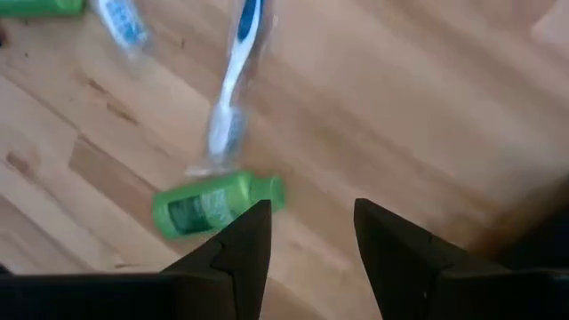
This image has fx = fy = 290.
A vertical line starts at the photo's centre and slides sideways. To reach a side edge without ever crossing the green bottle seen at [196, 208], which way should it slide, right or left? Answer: Right.
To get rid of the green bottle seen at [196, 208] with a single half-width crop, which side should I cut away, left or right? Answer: Left.
